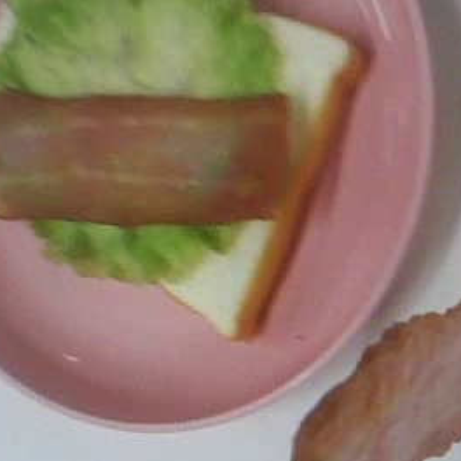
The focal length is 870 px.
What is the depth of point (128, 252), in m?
0.307
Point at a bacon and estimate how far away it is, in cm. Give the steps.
Location: (130, 161)
Edges: (126, 96), (126, 224)
Apparent size = 224 - 96 = 128 px
True size ≈ 4.3 cm
Depth = focal length * true size / apparent size = 870 * 4.3 / 128 = 29.2 cm
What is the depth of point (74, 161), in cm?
30.7
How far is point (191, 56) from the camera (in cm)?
29.6
